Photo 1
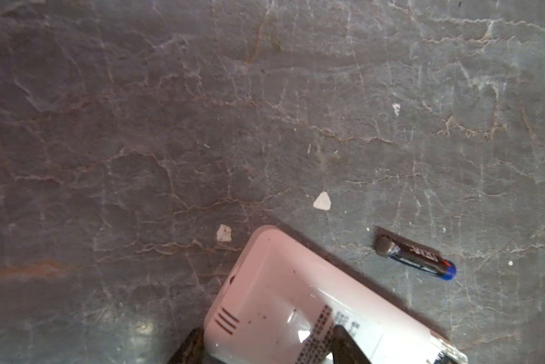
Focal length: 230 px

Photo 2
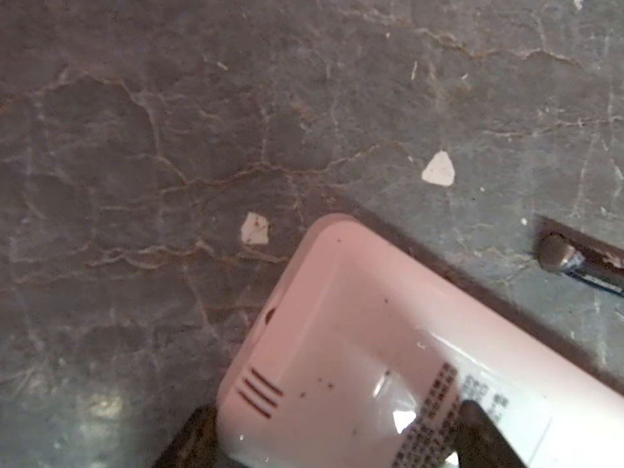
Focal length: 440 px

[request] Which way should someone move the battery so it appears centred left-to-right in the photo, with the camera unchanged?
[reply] left
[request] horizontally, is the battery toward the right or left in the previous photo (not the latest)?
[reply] right
